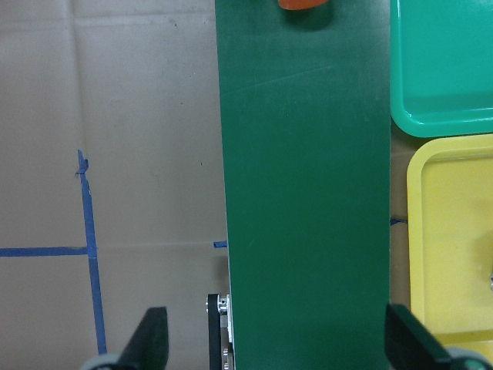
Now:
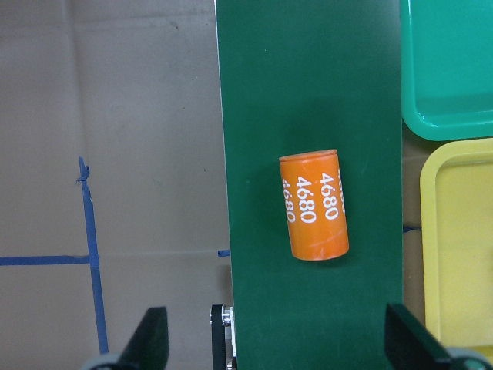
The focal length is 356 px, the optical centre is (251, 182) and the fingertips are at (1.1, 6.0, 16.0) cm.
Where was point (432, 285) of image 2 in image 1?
[417, 275]
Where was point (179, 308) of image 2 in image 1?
[176, 299]
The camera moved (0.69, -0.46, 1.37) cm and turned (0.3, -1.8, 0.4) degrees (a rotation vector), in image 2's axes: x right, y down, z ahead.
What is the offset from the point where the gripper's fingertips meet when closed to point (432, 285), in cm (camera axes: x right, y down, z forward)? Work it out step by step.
Match in image 1: (417, 275)
Lens distortion: small
Corrected for the turn = (417, 275) rotated by (-0.3, 1.8, -0.4) degrees = (432, 277)
Parallax in y = 277 - 285 = -8 px, too small to triangulate
Depth ~ 35.3 cm
Right of the camera = (x - centre x) * depth / focal length = (432 - 251) * 35.3 / 356 = 17.9 cm
Down from the camera = (y - centre y) * depth / focal length = (285 - 182) * 35.3 / 356 = 10.2 cm
From the fingertips = (right, down, depth) - fingertips = (17.9, 10.2, 35.3) - (1.1, 6.0, 16.0) = (16.8, 4.2, 19.3) cm
Between the fingers? no
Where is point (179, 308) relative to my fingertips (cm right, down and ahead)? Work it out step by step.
Match in image 1: (176, 299)
Lens distortion: small
Corrected for the turn = (176, 299) rotated by (-0.3, 1.8, -0.4) degrees = (188, 301)
Parallax in x = 188 - 179 = 9 px, too small to triangulate
Depth ~ 39.6 cm
Right of the camera = (x - centre x) * depth / focal length = (179 - 251) * 39.6 / 356 = -8.0 cm
Down from the camera = (y - centre y) * depth / focal length = (308 - 182) * 39.6 / 356 = 14.0 cm
From the fingertips = (right, down, depth) - fingertips = (-8.0, 14.0, 39.6) - (1.1, 6.0, 16.0) = (-9.1, 8.0, 23.6) cm
Between the fingers? no
